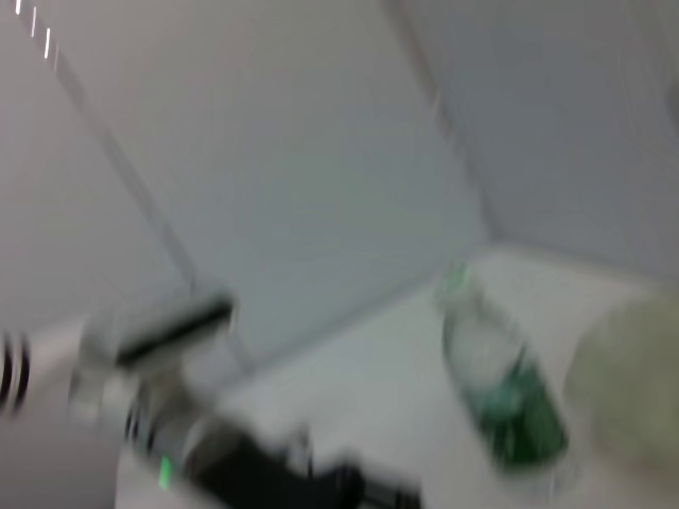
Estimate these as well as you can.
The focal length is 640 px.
[request] For this photo, is pixel (358, 411) or pixel (508, 451) closer to the camera?
[reply] pixel (508, 451)
[request] Range to pixel (586, 484)?
[reply] ~0.445 m
[request] Which is closer to where the photo was taken from, pixel (146, 111) or pixel (340, 431)?
[reply] pixel (340, 431)
[request] Find the real distance, not the image one, between pixel (340, 431) and pixel (358, 411).
[reply] ~0.029 m
[request] Guess how far pixel (14, 186) is from the lens.
[reply] ~0.727 m
